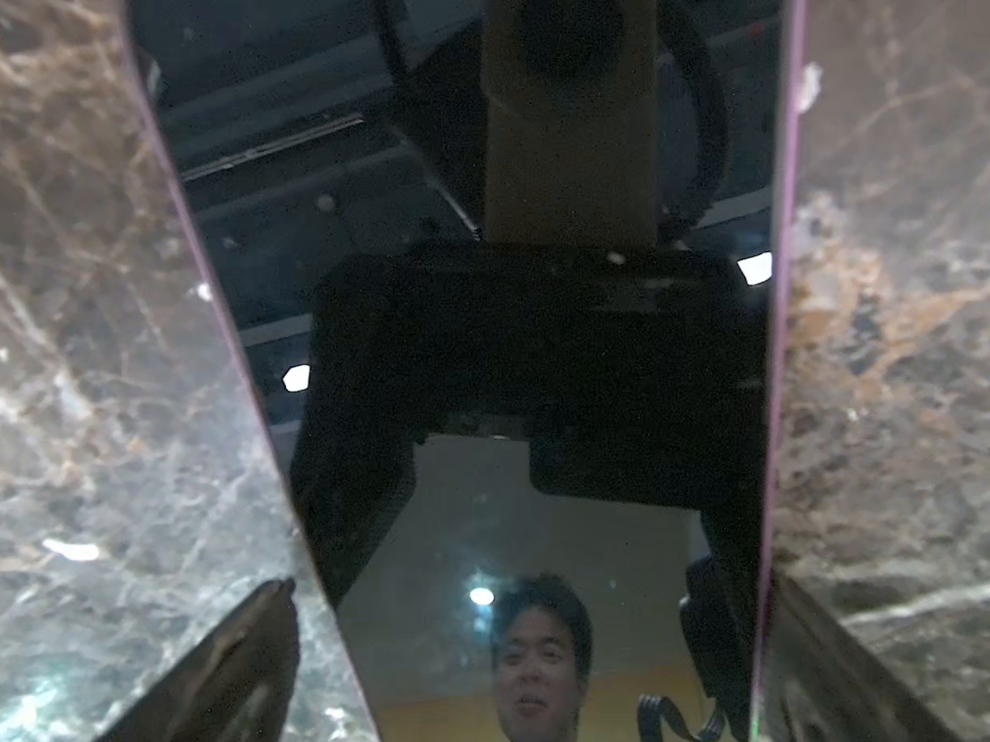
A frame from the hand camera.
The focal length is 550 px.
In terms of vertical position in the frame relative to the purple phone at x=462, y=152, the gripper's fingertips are further down.
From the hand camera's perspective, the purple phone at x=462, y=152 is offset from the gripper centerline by 7.2 cm up.
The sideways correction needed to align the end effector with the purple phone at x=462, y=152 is 0.7 cm to the left.
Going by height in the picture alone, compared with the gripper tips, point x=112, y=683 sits lower.
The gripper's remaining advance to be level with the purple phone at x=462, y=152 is 0.8 cm.
